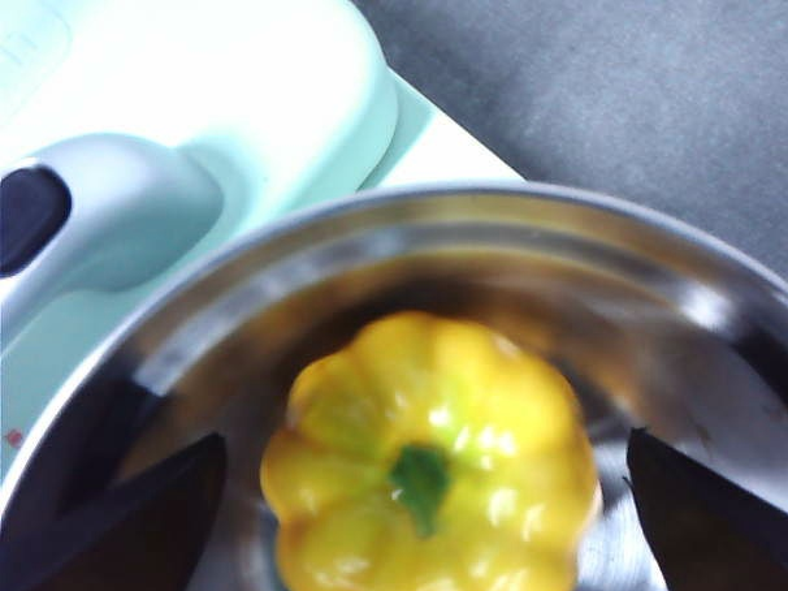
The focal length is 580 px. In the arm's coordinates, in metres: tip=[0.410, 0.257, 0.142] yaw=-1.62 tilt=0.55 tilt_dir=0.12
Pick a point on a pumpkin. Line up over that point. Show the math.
Pumpkin: at (429, 473)
Where the gripper would land: (431, 451)
Gap right in the picture ≈ 0.000 m
Gap up in the picture ≈ -0.004 m
Picture right, in the arm's axes = (cos(yaw), sin(yaw)) = (cos(-1.62), sin(-1.62)) = (-0.049, -0.999)
Picture up, in the arm's axes = (-sin(yaw), cos(yaw)) = (0.999, -0.049)
Move = gap right · picture right + gap up · picture up = 0.000 · (-0.049, -0.999) + (-0.004) · (0.999, -0.049) = (-0.004, 0.000) m
Target = tip + move = (0.410, 0.257) + (-0.004, 0.000) = (0.406, 0.257) m
Length of the move = √((-0.004)² + 0.000²) = 0.004 m
Lined up before the move (within 0.02 m)? 0.004 < 0.02, so yes
